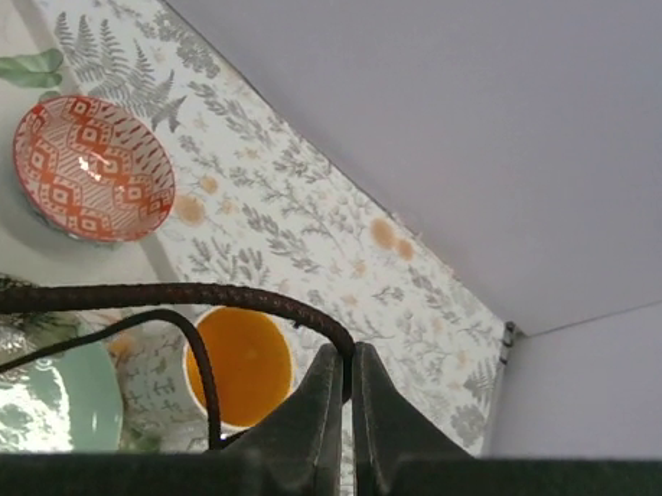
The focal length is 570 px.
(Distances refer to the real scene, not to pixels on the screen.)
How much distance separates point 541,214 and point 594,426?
0.864 ft

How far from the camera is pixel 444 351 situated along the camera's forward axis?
71.0cm

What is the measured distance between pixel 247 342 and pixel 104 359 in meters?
0.106

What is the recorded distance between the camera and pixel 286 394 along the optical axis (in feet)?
1.300

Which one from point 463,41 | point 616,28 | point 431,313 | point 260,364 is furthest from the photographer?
point 431,313

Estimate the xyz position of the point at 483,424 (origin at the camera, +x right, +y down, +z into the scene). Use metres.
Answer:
(0.198, 0.229, 0.714)

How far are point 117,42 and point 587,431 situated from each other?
2.190 feet

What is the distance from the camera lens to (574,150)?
59.5 cm

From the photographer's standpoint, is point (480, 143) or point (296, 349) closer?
point (296, 349)

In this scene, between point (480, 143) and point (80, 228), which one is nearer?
point (80, 228)

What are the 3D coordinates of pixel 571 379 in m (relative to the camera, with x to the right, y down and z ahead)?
(0.318, 0.174, 0.724)

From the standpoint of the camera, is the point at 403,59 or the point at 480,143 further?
the point at 480,143

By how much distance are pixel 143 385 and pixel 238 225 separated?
0.216m

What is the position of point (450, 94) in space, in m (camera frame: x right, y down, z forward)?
(0.126, -0.160, 0.598)

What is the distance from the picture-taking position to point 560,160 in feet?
1.998

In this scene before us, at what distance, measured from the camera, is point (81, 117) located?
17.78 inches

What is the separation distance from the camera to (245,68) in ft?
2.143

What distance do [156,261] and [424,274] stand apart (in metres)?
0.364

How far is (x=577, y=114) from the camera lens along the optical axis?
566 millimetres

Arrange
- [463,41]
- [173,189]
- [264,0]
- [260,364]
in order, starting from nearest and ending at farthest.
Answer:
[260,364] < [173,189] < [463,41] < [264,0]

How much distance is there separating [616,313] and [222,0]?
620 millimetres

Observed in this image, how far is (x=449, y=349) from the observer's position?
0.717 meters

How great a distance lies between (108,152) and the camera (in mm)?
478
